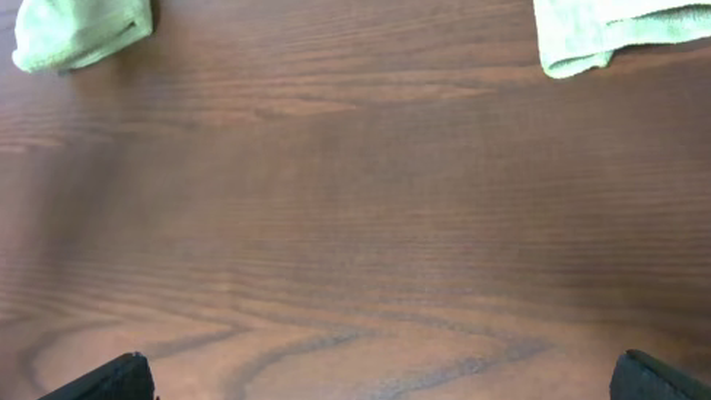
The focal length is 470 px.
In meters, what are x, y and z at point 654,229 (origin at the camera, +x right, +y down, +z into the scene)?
(0.168, 0.016, 0.257)

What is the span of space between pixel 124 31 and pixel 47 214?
22.0 centimetres

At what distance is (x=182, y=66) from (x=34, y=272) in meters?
0.247

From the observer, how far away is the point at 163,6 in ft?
1.896

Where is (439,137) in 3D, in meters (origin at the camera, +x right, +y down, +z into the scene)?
(0.061, -0.045, 0.341)

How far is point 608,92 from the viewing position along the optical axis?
0.306 metres

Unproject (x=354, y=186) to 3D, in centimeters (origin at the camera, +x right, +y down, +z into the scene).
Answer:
(0.0, -0.9, 35.0)

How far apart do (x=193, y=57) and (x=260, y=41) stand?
0.272 feet

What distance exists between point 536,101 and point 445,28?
0.358 ft

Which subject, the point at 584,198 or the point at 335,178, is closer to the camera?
the point at 584,198

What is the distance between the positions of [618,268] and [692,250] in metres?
0.038

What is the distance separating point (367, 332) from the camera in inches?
11.58

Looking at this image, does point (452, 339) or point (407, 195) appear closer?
point (452, 339)

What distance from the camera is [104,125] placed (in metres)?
0.512

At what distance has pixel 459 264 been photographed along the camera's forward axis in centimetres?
29.2

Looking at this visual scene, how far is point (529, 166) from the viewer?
0.997ft

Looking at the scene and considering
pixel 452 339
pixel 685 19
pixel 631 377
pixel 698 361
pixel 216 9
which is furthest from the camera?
pixel 216 9

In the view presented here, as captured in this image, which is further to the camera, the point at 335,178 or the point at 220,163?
the point at 220,163

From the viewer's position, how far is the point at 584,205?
0.912 feet

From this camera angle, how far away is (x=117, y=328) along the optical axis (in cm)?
37.8

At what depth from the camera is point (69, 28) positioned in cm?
55.6

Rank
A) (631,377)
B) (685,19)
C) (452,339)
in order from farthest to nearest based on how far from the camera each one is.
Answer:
(685,19)
(452,339)
(631,377)

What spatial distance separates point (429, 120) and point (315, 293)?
0.151m
